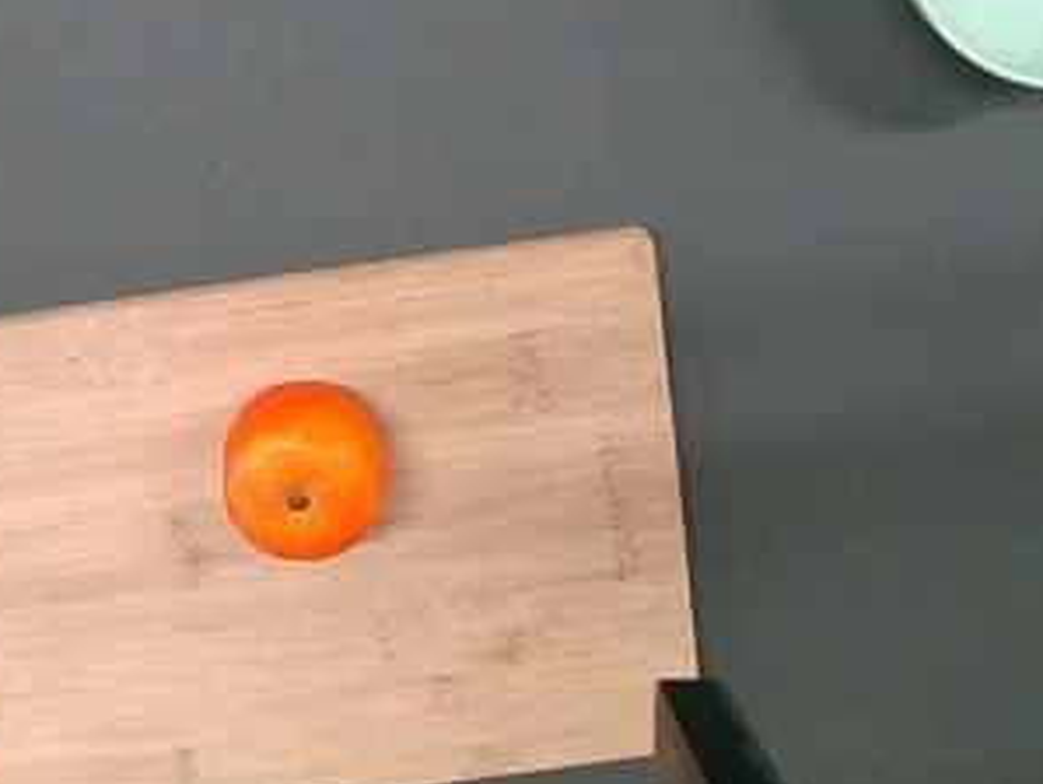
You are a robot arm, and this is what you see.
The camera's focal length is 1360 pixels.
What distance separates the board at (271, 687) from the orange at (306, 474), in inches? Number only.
5.4

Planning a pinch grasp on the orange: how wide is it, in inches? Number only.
2.6

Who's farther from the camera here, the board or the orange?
board

